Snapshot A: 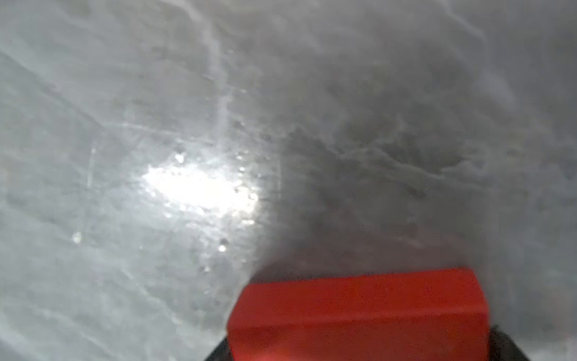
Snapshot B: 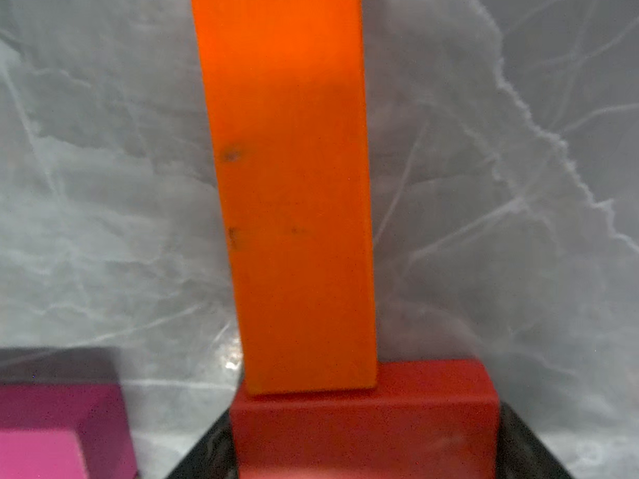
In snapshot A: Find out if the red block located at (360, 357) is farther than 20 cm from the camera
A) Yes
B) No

B

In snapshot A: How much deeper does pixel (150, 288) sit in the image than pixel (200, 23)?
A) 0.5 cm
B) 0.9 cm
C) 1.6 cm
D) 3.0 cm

D

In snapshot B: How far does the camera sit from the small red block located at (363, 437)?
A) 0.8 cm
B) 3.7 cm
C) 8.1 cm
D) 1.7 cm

C

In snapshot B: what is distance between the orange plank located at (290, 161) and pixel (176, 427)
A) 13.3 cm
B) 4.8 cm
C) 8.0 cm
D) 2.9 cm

C

